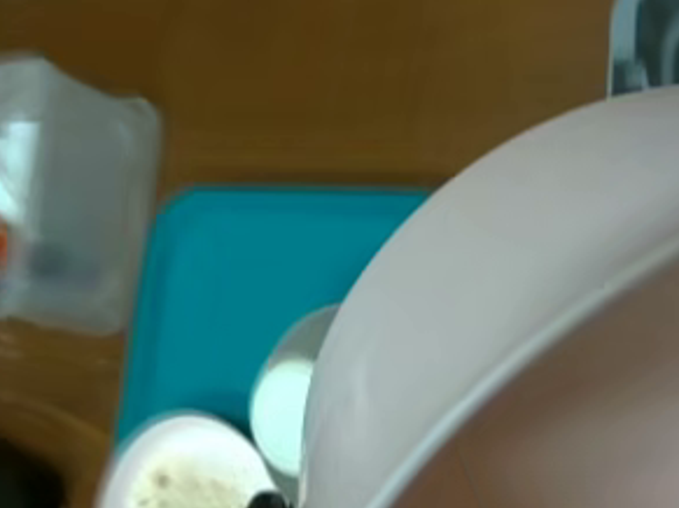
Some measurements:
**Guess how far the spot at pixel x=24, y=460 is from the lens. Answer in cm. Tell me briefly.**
Relative to the camera, the spot at pixel x=24, y=460 sits at a depth of 62.2 centimeters.

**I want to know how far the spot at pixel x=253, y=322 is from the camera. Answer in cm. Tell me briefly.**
The spot at pixel x=253, y=322 appears at a camera distance of 50.1 centimeters.

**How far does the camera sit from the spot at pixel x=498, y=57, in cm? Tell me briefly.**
The spot at pixel x=498, y=57 lies at roughly 43.4 centimeters from the camera.

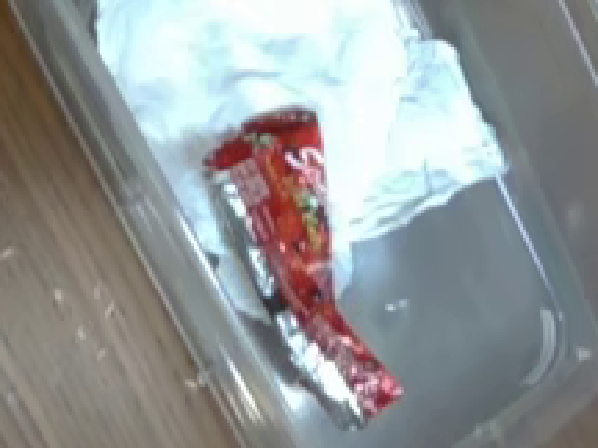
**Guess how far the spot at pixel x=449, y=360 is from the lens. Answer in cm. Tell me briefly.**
Relative to the camera, the spot at pixel x=449, y=360 sits at a depth of 45.6 centimeters.

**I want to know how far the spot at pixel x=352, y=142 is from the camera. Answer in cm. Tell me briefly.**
The spot at pixel x=352, y=142 appears at a camera distance of 40.1 centimeters.

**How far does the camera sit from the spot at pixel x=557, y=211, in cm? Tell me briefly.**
The spot at pixel x=557, y=211 lies at roughly 44.8 centimeters from the camera.

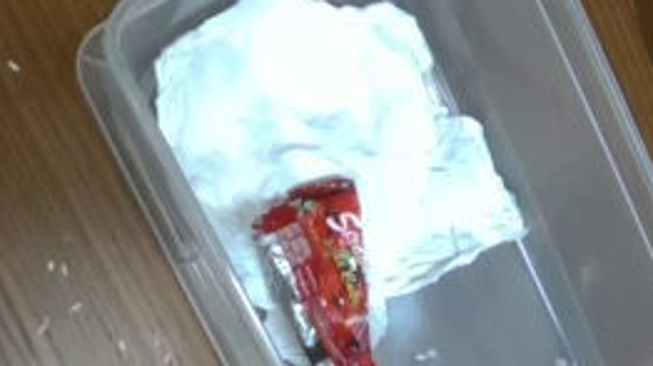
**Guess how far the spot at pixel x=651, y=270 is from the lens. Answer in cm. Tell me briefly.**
Relative to the camera, the spot at pixel x=651, y=270 sits at a depth of 39.0 centimeters.

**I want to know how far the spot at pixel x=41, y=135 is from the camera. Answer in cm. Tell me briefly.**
The spot at pixel x=41, y=135 appears at a camera distance of 36.6 centimeters.

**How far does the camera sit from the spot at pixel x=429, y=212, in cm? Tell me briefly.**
The spot at pixel x=429, y=212 lies at roughly 41.5 centimeters from the camera.

